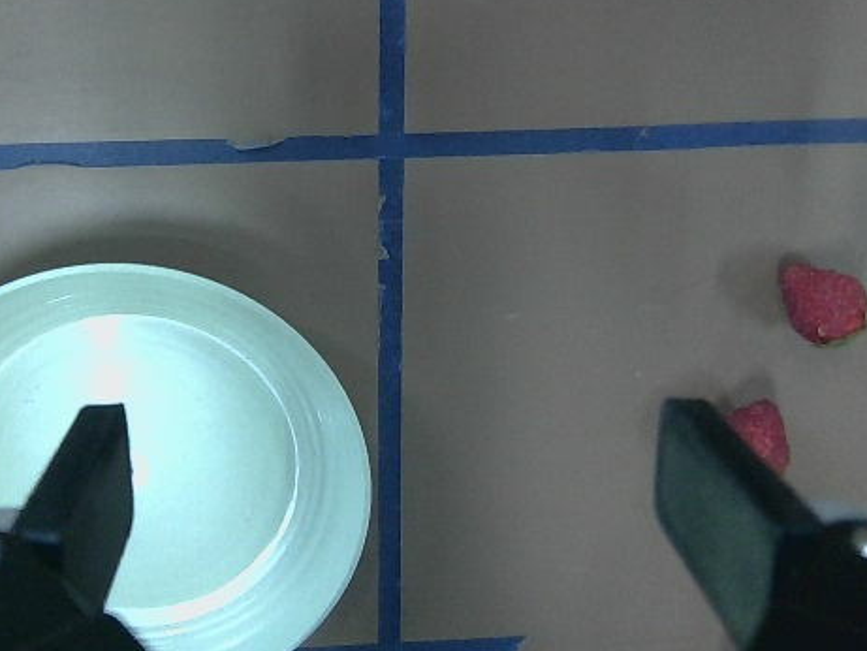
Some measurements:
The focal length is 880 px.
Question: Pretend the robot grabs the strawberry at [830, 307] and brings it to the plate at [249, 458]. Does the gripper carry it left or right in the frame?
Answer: left

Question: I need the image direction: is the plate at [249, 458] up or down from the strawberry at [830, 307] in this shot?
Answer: down

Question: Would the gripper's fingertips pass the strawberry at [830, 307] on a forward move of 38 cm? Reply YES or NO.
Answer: YES

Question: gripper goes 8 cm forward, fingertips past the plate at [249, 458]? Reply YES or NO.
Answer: NO

